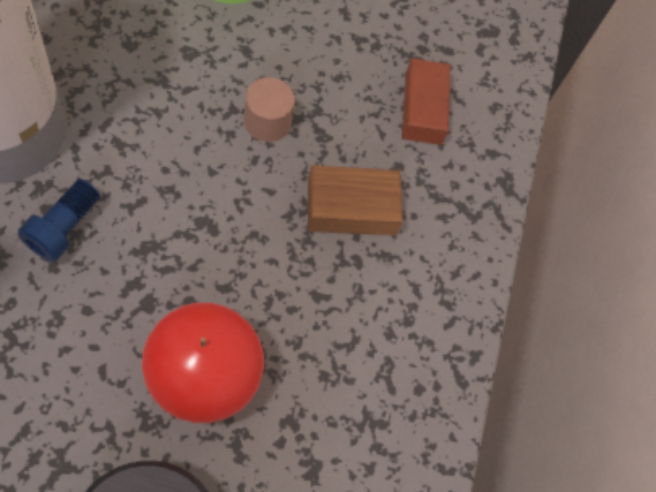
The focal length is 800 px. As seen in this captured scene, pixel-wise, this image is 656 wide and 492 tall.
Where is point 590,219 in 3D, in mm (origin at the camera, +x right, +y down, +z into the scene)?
(276, -28, 845)

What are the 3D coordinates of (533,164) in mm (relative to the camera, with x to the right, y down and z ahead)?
(157, -62, 616)

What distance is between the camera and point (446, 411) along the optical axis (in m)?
0.522

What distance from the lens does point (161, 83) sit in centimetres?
60.1

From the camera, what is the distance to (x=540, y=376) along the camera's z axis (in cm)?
83.9

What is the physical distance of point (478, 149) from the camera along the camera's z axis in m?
0.615

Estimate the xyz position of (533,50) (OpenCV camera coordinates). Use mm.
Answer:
(168, -158, 664)

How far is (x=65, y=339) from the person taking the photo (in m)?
0.509

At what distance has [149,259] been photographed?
1.772ft

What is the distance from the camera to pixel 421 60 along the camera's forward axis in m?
0.616

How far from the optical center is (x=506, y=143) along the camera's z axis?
0.621 metres

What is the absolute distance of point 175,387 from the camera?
447 millimetres
